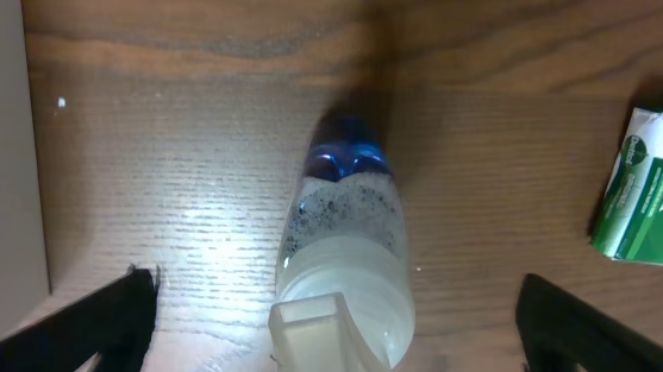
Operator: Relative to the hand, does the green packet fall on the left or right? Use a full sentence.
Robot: For alignment with the green packet, the direction of travel is right.
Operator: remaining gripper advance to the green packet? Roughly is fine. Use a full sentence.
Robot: The along-axis distance from the fingertips to the green packet works out to 10 cm.
